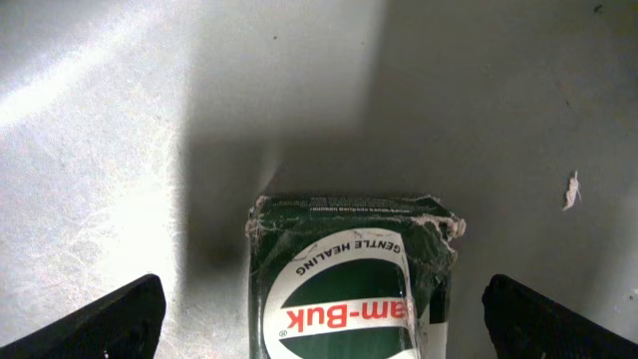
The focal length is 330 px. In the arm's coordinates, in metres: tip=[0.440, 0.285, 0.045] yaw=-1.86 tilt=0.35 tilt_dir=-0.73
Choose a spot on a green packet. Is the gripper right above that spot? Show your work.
Green packet: at (353, 257)
Where the gripper would land: (318, 294)
Gap right in the image ≈ 0.008 m
Gap up in the image ≈ 0.014 m
Image right, in the arm's axes = (cos(yaw), sin(yaw)) = (cos(-1.86), sin(-1.86)) = (-0.285, -0.958)
Image up, in the arm's axes = (-sin(yaw), cos(yaw)) = (0.958, -0.285)
Move = gap right × image right + gap up × image up = 0.008 × (-0.285, -0.958) + 0.014 × (0.958, -0.285) = (0.011, -0.012) m
New position = tip + move = (0.440, 0.285) + (0.011, -0.012) = (0.451, 0.273) m
Distance to move = √(0.011² + (-0.012)²) = 0.016 m
Lined up (within 0.02 m)? 0.016 < 0.02, so yes
